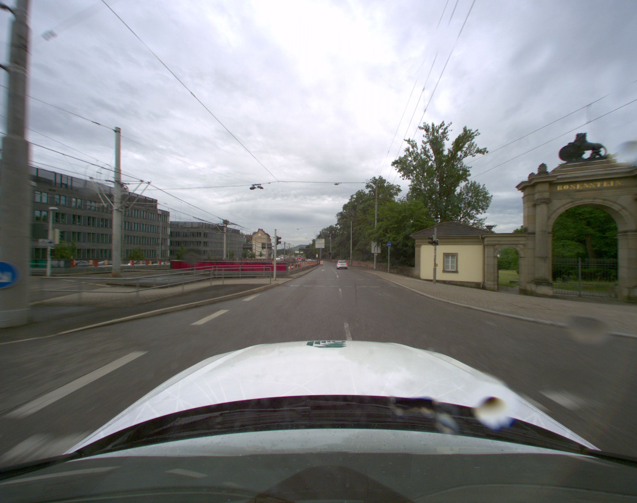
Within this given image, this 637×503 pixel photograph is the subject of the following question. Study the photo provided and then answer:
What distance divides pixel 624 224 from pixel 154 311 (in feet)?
85.7

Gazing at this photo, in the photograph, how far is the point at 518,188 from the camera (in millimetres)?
18859

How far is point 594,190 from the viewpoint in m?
16.2

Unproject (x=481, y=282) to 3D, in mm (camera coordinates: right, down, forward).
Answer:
(13635, 2751, 20510)

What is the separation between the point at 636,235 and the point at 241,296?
24125mm

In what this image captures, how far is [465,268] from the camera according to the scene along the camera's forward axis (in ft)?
69.1

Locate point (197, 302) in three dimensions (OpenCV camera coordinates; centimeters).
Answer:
(-386, 161, 733)

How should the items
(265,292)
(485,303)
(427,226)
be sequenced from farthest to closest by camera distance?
(427,226) > (265,292) > (485,303)

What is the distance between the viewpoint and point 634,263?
50.1 feet

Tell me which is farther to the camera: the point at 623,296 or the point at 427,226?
the point at 427,226

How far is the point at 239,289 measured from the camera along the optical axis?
10.7 metres

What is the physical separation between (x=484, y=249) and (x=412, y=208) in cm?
1160

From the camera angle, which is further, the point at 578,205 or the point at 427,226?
the point at 427,226

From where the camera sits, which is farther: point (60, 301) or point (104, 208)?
point (104, 208)

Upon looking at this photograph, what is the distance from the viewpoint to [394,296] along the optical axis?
29.2 ft

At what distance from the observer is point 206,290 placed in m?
11.1

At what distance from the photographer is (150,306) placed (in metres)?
6.87

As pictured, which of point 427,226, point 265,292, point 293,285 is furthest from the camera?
point 427,226

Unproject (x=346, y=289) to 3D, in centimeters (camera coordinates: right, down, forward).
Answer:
(114, 187, 1135)

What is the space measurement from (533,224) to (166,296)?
77.0 ft

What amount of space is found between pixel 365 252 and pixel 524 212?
29.4 metres

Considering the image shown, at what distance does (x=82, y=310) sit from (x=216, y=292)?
4.06 meters

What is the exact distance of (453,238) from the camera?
21.3 meters
